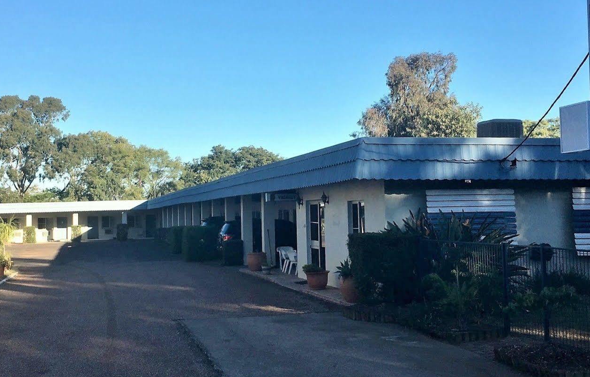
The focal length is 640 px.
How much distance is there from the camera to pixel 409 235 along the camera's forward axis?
12118 millimetres

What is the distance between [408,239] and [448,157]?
1.99 meters

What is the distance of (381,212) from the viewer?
522 inches

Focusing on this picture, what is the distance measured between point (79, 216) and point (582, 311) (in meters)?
50.4

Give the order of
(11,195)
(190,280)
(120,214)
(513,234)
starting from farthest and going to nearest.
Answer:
1. (11,195)
2. (120,214)
3. (190,280)
4. (513,234)

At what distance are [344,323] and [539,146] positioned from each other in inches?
228

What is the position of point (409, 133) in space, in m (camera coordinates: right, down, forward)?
(7.61, -3.66, 43.12)

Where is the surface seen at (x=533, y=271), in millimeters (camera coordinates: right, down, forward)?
(3681, 1298, 10053)

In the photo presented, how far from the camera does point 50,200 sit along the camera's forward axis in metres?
69.2

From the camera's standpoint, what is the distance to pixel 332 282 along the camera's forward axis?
15.9 metres

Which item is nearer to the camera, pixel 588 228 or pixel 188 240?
pixel 588 228

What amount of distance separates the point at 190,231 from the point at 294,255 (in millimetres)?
8763

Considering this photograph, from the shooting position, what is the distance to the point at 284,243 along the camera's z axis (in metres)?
21.9

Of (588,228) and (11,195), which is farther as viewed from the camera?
(11,195)

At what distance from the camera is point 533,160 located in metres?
13.4

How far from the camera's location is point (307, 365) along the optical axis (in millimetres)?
8172

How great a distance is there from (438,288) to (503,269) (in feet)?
3.91

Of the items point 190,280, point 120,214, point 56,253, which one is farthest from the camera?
point 120,214

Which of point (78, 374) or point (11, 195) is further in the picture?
point (11, 195)

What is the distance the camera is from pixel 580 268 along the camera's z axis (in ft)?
35.3

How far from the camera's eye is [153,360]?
8492 mm

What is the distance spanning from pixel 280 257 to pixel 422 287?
32.6 ft

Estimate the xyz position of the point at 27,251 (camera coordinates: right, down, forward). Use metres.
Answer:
(-16.38, 3.88, 38.45)
